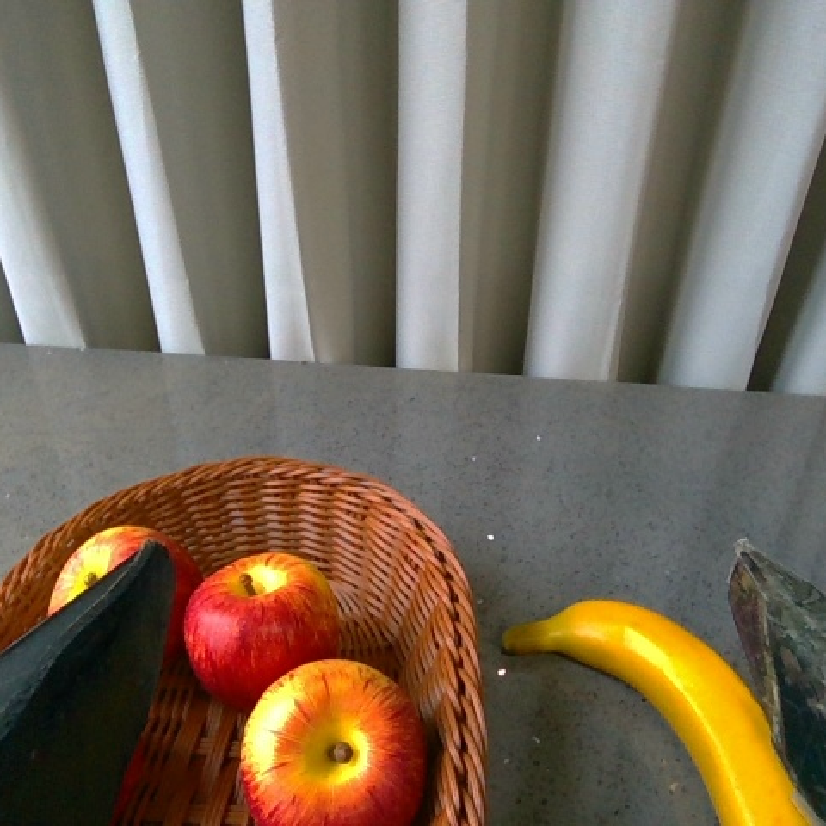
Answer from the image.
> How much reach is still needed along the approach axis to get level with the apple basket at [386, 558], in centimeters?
22.4 centimeters
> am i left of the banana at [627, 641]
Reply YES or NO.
YES
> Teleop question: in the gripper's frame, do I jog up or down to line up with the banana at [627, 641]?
down
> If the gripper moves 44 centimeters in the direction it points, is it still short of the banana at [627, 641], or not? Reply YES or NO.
NO
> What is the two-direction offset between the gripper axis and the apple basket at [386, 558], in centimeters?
0.6 centimeters to the left and 19.4 centimeters down
